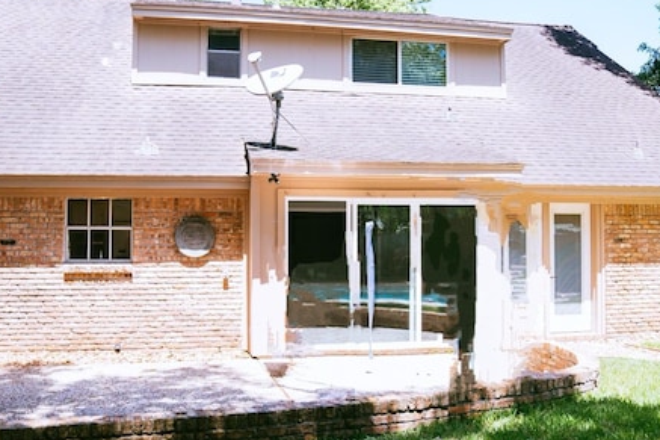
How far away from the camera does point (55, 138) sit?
10.9 m

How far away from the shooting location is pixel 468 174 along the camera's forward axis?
10.5 meters

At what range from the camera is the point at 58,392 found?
808 cm

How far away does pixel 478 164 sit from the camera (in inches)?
410

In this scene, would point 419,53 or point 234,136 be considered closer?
point 234,136

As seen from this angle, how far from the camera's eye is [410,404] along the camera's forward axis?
642cm

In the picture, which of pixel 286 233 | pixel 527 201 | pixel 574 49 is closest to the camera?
pixel 286 233

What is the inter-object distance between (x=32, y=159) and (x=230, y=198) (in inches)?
120

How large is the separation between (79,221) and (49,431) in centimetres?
588

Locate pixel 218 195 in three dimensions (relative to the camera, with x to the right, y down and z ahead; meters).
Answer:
(-1.77, -0.38, 10.78)

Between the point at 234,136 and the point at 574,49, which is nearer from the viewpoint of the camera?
the point at 234,136

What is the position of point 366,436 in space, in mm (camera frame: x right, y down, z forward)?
(326, 1947, 6144)

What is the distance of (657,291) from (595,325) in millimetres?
1343

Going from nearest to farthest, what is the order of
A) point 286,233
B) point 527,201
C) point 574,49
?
point 286,233
point 527,201
point 574,49

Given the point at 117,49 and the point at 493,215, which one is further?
the point at 117,49

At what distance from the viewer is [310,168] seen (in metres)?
9.94

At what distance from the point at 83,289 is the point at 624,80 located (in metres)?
12.9

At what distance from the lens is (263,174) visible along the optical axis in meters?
10.2

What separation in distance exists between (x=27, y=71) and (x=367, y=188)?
22.7 feet

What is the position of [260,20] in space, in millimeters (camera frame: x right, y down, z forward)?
(-1265, -3620, 12438)

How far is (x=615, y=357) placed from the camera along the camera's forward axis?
10495mm

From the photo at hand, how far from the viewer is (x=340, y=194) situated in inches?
416

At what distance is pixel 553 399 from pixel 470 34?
8.24 m
